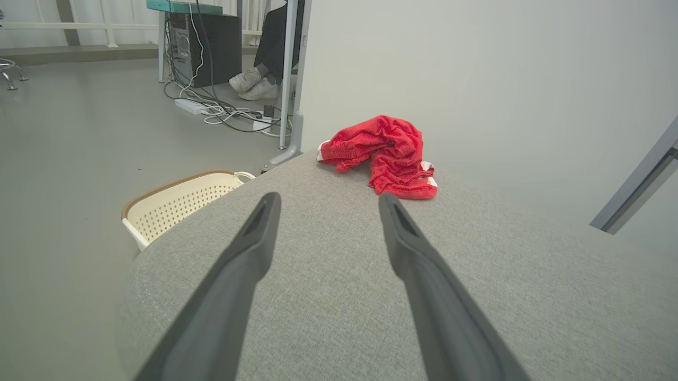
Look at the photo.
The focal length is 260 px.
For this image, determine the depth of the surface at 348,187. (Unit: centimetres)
Roughly 39.8 centimetres

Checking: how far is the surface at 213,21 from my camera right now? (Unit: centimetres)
Roughly 169.5 centimetres

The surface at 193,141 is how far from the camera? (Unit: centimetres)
Roughly 122.8 centimetres

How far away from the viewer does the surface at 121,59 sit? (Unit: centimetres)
Roughly 223.0 centimetres

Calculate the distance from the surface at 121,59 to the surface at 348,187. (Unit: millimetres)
Roughly 2884 millimetres

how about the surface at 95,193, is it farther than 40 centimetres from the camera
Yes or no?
Yes

